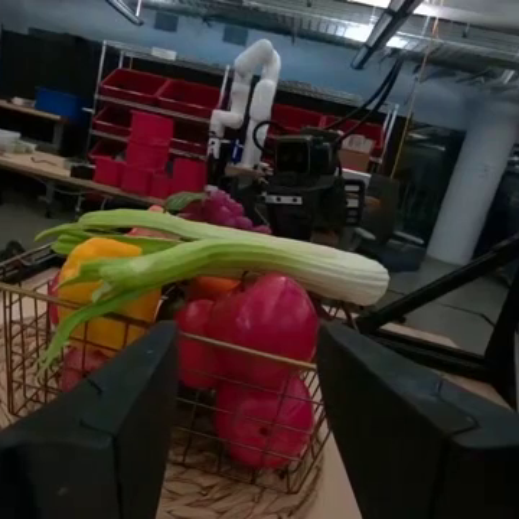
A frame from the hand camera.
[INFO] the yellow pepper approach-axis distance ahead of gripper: 19 cm
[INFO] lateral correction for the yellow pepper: left
